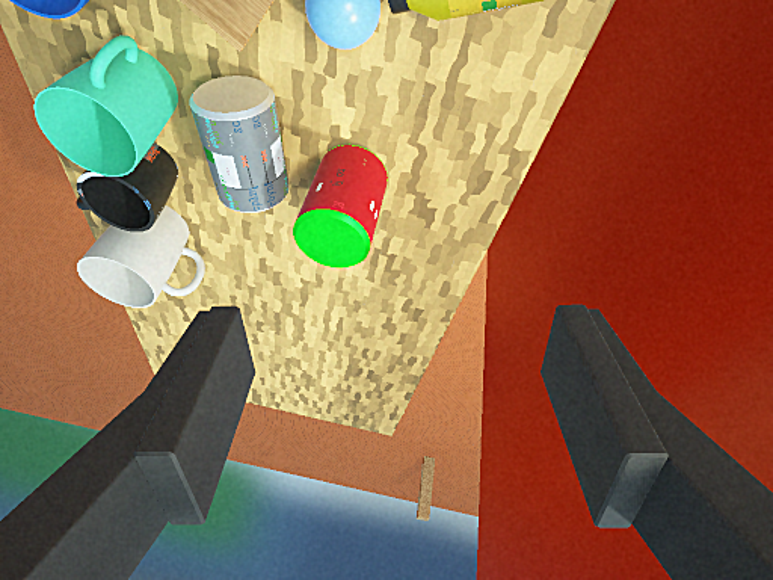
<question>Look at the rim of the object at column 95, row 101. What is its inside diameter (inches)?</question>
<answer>3</answer>
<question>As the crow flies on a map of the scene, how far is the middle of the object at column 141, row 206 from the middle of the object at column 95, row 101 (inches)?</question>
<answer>4</answer>
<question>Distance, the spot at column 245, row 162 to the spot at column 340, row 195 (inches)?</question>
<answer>4</answer>
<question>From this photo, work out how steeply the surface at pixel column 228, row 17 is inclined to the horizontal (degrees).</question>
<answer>0</answer>
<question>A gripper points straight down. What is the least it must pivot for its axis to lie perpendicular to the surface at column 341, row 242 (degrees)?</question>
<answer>0</answer>
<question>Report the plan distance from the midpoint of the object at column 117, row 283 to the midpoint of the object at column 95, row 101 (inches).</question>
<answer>8</answer>
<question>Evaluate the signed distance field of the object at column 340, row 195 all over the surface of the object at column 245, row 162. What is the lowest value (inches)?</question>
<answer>1</answer>
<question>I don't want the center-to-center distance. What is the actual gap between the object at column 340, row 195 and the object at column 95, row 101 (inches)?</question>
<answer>6</answer>
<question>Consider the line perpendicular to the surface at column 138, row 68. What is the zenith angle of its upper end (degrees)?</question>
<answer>85</answer>
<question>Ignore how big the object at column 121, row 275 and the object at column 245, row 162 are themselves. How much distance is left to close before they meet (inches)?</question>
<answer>5</answer>
